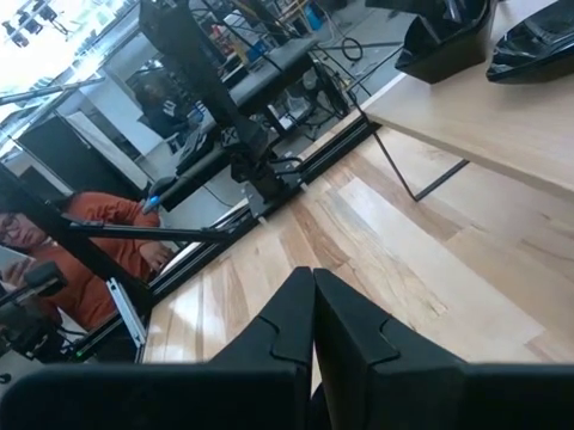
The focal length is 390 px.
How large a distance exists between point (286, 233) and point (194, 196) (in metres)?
0.694

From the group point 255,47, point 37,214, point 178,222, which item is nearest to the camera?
point 37,214

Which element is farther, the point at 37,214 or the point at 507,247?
the point at 37,214

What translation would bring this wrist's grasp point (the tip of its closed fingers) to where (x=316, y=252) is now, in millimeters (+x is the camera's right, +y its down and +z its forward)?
(36, 37, 468)

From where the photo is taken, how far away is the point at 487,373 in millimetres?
35

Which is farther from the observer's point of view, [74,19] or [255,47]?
[74,19]

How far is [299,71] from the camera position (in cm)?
122.9

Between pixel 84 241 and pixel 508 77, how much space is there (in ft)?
2.345

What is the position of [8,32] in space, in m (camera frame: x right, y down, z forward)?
(-2.708, -1.776, 3.635)

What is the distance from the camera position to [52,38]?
3.837 meters

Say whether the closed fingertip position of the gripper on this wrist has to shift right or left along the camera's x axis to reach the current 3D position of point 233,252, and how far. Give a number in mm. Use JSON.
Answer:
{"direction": "left", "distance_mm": 112}

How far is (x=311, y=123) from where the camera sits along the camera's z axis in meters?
3.454

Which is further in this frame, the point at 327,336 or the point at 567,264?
the point at 567,264

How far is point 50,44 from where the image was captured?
12.601ft

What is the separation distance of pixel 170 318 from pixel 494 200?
1.874 feet

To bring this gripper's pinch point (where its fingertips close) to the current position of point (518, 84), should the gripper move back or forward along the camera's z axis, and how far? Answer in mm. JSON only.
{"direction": "forward", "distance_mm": 165}

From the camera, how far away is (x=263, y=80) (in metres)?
1.243

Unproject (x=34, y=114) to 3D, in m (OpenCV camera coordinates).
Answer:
(-2.663, -1.064, 3.941)

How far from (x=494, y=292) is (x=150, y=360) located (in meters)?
0.545

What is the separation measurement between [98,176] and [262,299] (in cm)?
336.9

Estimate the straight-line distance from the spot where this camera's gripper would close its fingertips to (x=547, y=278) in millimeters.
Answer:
313

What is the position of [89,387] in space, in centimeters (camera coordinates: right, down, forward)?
(-1.8, 1.6, 3.4)

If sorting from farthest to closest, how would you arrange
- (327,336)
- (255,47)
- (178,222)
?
(255,47) → (178,222) → (327,336)

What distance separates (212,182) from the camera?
1.296 meters

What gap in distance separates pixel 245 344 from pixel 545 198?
0.429 meters

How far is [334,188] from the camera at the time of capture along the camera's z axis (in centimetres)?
69.5

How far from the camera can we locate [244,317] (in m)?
0.568
